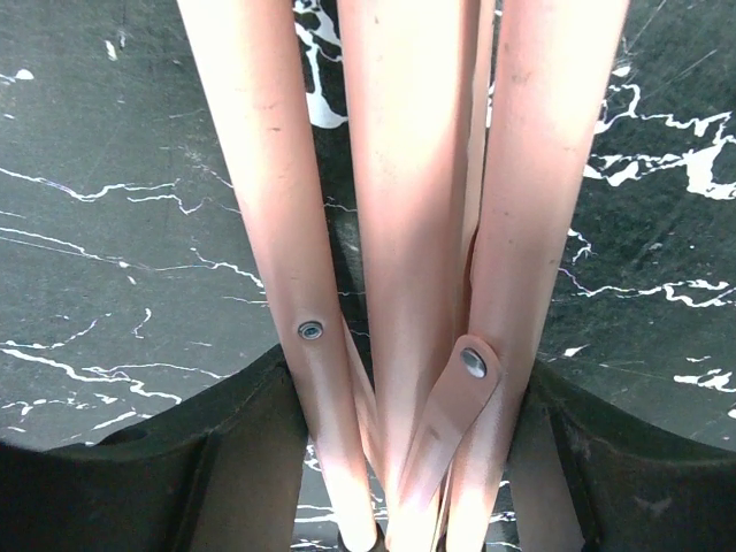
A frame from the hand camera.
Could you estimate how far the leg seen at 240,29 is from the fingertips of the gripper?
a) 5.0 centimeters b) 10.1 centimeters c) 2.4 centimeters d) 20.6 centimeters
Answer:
b
